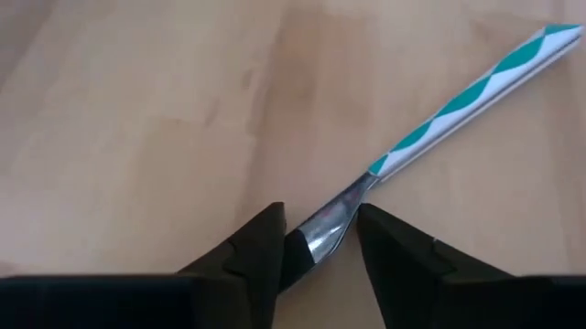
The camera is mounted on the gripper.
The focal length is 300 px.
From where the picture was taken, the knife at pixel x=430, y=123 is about 10.8 centimetres away.
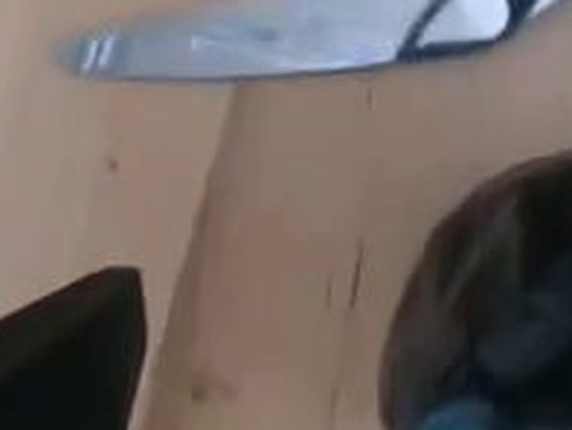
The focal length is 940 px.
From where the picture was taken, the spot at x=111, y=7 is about 17.6 centimetres away.
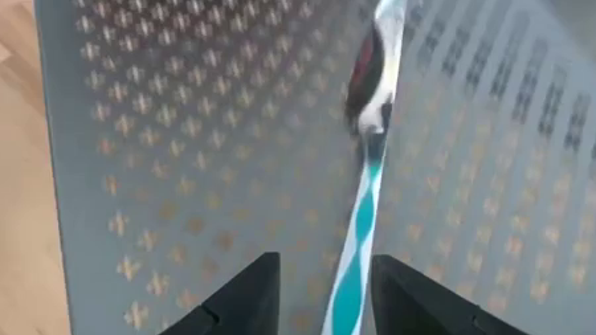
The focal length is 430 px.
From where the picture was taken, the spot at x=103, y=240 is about 14.1 centimetres away.
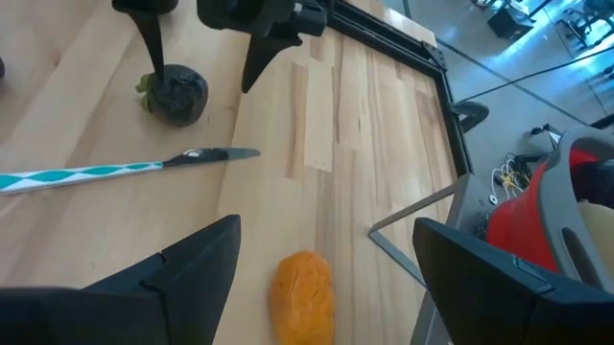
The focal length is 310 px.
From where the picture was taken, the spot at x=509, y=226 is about 20.9 centimetres away.
